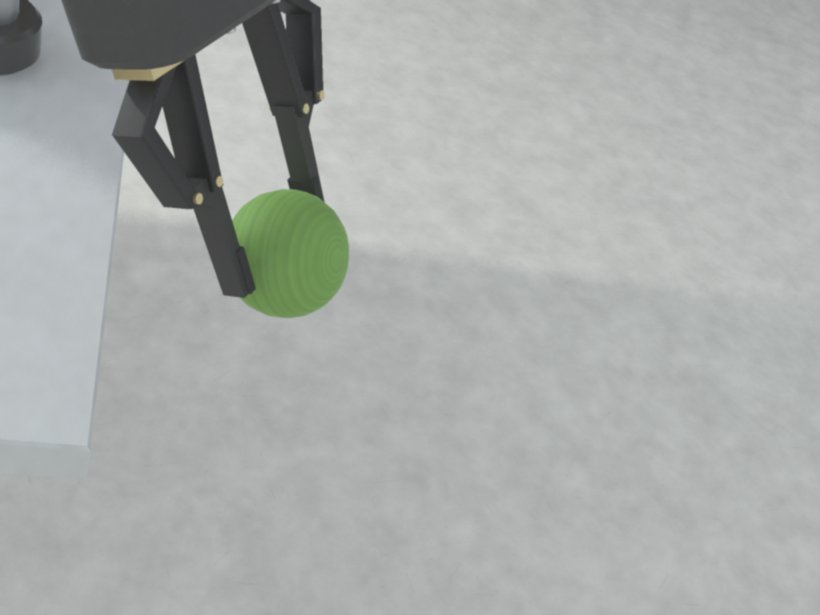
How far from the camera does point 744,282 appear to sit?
7.000 feet

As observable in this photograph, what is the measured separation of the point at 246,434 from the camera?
59.43 inches

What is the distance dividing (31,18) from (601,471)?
3.608 ft

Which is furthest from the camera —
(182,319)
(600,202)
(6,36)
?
(600,202)

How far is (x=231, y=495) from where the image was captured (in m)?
1.428

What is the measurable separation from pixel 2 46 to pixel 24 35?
20 millimetres

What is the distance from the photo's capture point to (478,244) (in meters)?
1.981

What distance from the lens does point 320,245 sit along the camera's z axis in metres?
0.485

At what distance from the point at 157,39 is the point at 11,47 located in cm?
49.7

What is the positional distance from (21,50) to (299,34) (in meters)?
0.420

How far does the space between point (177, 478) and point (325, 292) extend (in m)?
0.993

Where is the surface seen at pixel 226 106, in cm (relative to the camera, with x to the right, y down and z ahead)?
(-35.2, -38.6, 207.9)

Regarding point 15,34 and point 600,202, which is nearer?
point 15,34

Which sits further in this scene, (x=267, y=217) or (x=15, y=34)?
(x=15, y=34)

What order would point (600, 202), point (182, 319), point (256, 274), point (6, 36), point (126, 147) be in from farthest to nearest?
point (600, 202) > point (182, 319) > point (6, 36) > point (256, 274) > point (126, 147)

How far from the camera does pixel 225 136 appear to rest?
2.007 meters

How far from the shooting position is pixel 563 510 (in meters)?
1.570

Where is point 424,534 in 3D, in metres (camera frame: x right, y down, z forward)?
(0.020, 0.307, 1.470)

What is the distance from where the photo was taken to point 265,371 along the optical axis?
5.267 feet

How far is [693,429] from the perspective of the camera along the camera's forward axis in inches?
69.91

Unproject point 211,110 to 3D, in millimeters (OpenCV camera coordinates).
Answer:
(-376, -372, 2054)

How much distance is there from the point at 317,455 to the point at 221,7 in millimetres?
1154

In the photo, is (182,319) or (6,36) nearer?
(6,36)
